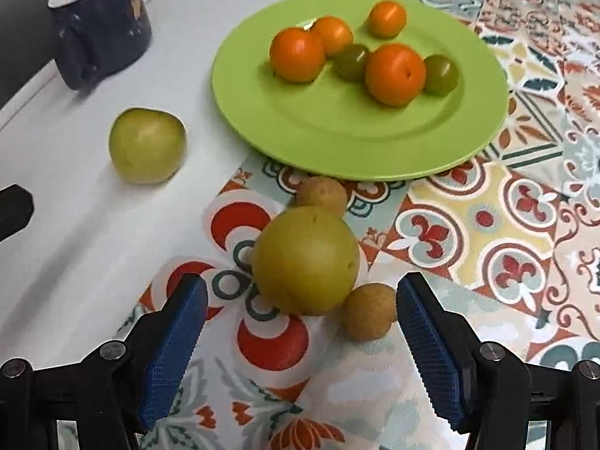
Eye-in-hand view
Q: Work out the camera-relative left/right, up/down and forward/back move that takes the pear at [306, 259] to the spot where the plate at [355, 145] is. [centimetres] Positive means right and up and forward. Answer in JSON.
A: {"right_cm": 3.0, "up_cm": 5.2, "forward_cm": 7.0}
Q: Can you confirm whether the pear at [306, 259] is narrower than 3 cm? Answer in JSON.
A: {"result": false}
